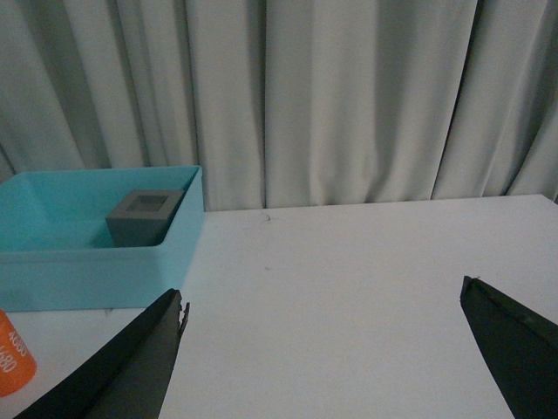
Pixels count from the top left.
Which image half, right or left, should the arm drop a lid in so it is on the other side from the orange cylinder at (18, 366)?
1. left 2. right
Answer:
2
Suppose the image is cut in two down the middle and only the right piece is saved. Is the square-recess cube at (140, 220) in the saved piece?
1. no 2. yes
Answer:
1
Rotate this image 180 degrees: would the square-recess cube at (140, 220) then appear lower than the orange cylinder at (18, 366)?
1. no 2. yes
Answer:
2
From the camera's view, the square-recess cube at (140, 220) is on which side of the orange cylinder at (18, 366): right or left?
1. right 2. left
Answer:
1
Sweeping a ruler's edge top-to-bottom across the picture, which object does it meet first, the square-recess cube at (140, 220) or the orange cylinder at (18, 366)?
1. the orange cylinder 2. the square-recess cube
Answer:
2
